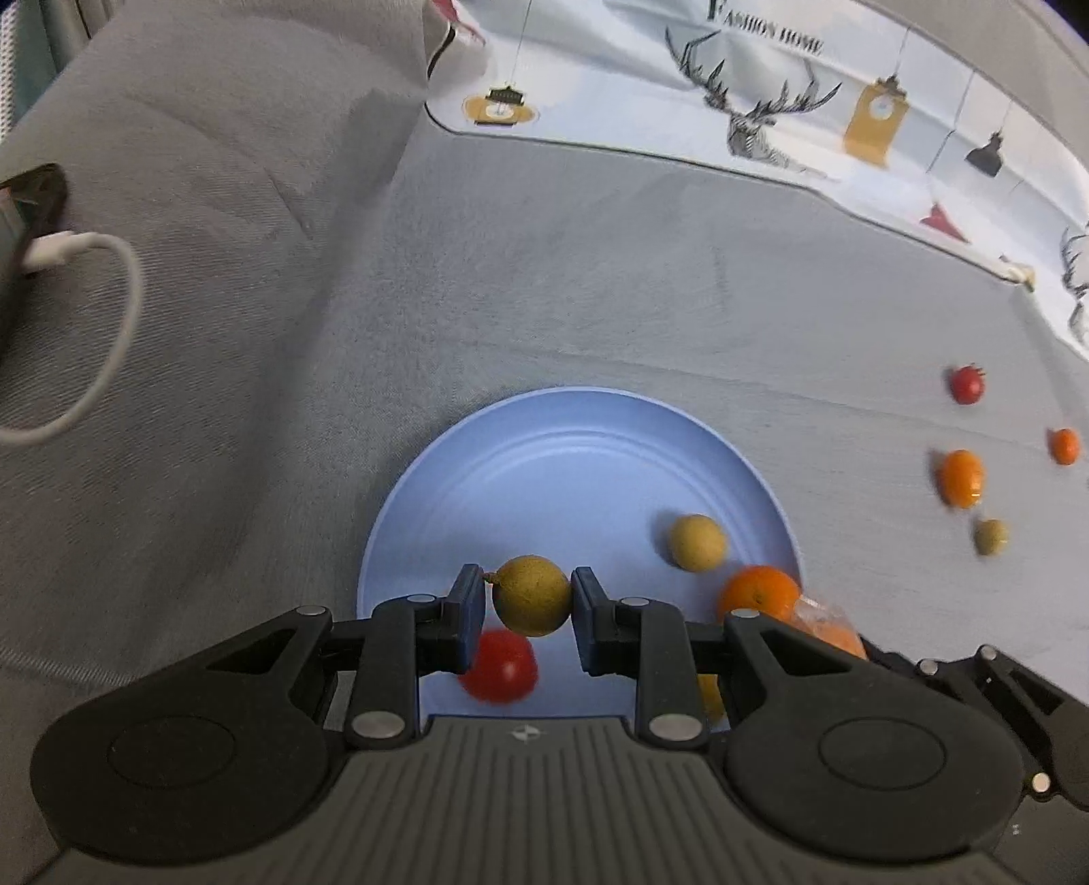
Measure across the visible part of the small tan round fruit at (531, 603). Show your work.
True span ≈ 2.3 cm
Opposite edges: (531, 555), (531, 637)
Span in the image = 637 - 555 = 82 px
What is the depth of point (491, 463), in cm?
22.1
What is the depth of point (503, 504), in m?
0.219
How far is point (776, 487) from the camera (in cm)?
24.9
